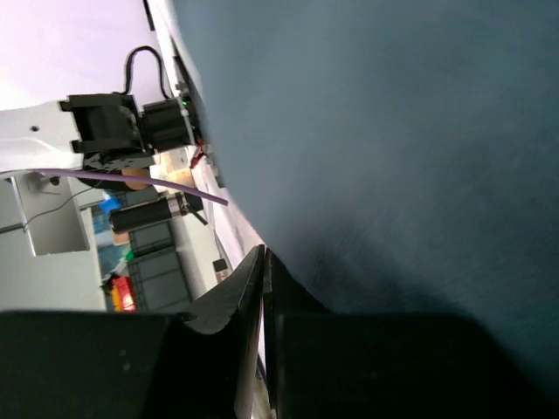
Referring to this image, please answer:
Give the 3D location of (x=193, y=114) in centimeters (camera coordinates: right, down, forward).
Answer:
(-10.7, -12.4, 42.3)

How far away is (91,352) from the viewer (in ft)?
0.101

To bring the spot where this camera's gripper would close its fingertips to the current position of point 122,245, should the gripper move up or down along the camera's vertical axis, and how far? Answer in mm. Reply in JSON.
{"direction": "down", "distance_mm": 226}

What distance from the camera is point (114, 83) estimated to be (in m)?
0.710

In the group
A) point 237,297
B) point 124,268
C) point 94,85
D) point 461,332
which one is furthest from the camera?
point 124,268

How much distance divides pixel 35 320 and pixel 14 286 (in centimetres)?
311.3

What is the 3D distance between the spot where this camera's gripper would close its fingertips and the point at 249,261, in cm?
2.7

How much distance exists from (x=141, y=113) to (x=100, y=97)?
4.9 centimetres

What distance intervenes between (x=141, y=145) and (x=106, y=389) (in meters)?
0.419

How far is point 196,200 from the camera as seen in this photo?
3.027 ft

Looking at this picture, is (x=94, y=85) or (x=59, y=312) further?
(x=94, y=85)

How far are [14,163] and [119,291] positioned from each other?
2091 millimetres

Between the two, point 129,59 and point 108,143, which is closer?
point 108,143

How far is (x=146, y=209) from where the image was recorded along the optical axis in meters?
0.881

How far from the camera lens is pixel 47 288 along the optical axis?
2459 millimetres

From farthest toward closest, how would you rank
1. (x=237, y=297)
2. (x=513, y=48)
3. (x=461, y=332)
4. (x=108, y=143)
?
(x=108, y=143) > (x=237, y=297) > (x=513, y=48) > (x=461, y=332)

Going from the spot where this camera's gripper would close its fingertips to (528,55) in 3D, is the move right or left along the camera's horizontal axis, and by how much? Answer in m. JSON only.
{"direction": "right", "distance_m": 0.043}

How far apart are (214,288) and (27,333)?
6.4 cm

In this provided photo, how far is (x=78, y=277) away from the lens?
252.1 cm

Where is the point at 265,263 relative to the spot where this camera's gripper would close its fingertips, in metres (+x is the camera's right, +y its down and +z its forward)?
(0.001, 0.002, -0.017)

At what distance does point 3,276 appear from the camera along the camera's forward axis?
2.481 metres

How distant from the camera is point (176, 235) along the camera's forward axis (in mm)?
2480

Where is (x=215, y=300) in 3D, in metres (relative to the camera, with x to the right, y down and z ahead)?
(-0.016, 0.021, 0.084)

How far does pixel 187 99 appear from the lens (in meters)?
0.430

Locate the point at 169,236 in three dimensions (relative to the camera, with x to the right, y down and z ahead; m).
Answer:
(-0.803, 0.161, 2.477)

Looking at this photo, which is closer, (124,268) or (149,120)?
(149,120)
